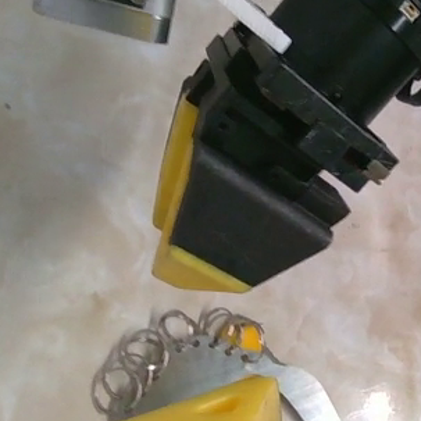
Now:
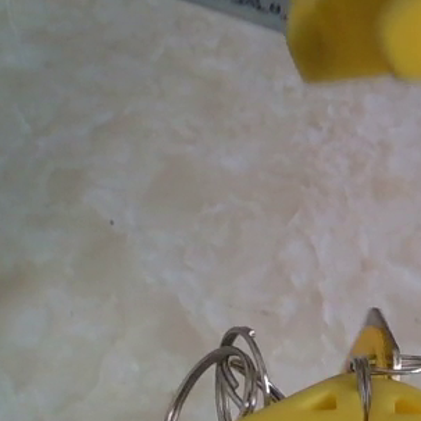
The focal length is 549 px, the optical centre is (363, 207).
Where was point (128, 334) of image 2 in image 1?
[37, 231]
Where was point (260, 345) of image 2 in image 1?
hidden
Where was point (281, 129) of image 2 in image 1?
[204, 21]
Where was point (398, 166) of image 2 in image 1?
hidden
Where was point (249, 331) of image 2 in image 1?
hidden
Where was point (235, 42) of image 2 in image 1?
out of view
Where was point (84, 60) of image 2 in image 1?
out of view
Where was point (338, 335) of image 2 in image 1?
hidden
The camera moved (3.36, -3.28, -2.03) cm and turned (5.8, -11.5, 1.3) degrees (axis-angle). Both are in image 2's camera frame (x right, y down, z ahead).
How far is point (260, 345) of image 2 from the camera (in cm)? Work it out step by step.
Same point in image 1: hidden, so can't triangulate
Estimated depth: about 36.6 cm
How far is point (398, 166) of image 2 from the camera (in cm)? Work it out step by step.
Same point in image 1: hidden, so can't triangulate
Estimated depth: about 50.5 cm
